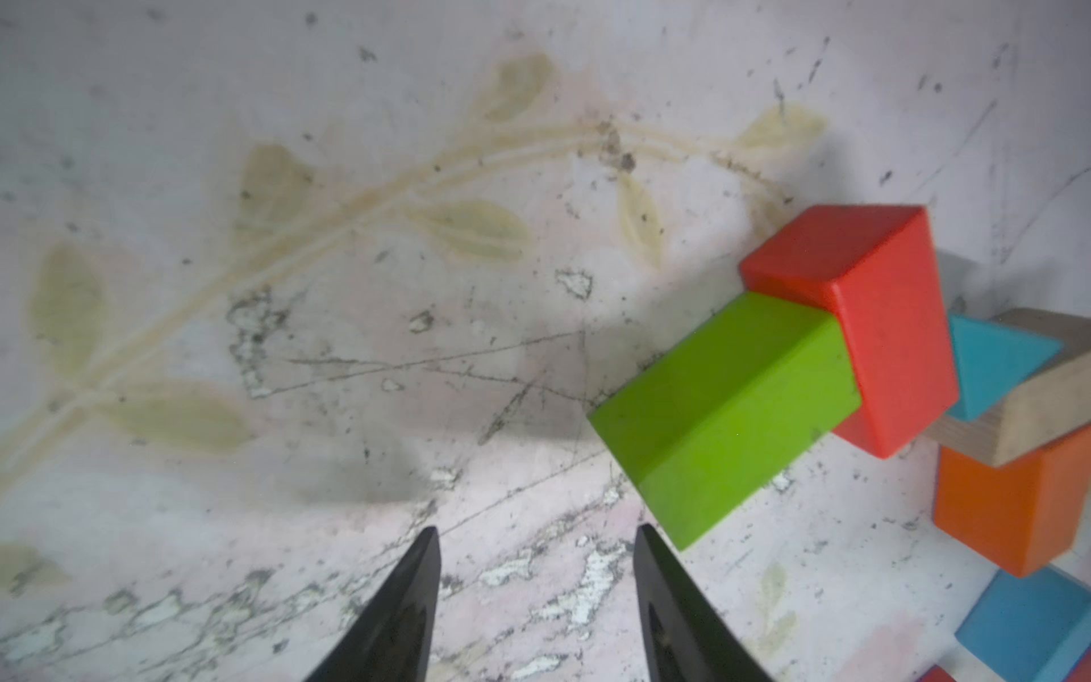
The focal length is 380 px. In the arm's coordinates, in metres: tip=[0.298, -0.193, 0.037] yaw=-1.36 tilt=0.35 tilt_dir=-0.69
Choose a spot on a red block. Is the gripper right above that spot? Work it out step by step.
Red block: pixel (850, 261)
Spot straight below the gripper: (519, 494)
Gap right in the image ≈ 0.070 m
Gap up in the image ≈ 0.066 m
Image right, in the arm's axes = (cos(yaw), sin(yaw)) = (cos(-1.36), sin(-1.36)) = (0.209, -0.978)
Image up, in the arm's axes = (-sin(yaw), cos(yaw)) = (0.978, 0.209)
Move = gap right · image right + gap up · image up = 0.070 · (0.209, -0.978) + 0.066 · (0.978, 0.209) = (0.079, -0.055) m
New position = tip + move = (0.298, -0.193) + (0.079, -0.055) = (0.377, -0.248) m
Length of the move = √(0.079² + (-0.055)²) = 0.096 m
Lined up (within 0.02 m)? 0.096 ≥ 0.02, so no
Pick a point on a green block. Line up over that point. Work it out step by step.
Green block: pixel (725, 410)
Spot straight below the gripper: (519, 494)
Gap right in the image ≈ 0.042 m
Gap up in the image ≈ 0.035 m
Image right, in the arm's axes = (cos(yaw), sin(yaw)) = (cos(-1.36), sin(-1.36)) = (0.209, -0.978)
Image up, in the arm's axes = (-sin(yaw), cos(yaw)) = (0.978, 0.209)
Move = gap right · image right + gap up · image up = 0.042 · (0.209, -0.978) + 0.035 · (0.978, 0.209) = (0.043, -0.034) m
New position = tip + move = (0.298, -0.193) + (0.043, -0.034) = (0.341, -0.227) m
Length of the move = √(0.043² + (-0.034)²) = 0.055 m
Lined up before moving (within 0.02 m)? 0.055 ≥ 0.02, so no
